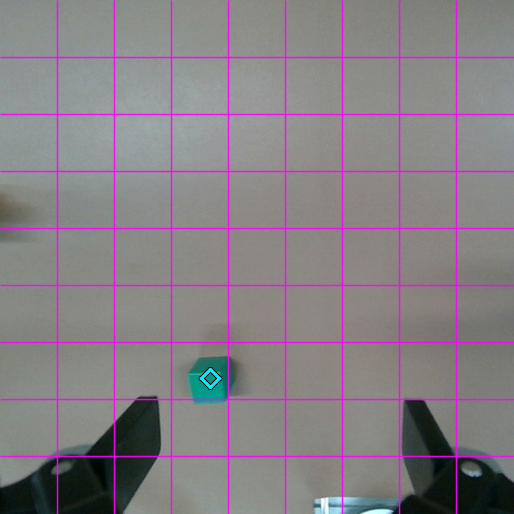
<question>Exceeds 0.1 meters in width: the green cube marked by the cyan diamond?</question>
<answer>No</answer>
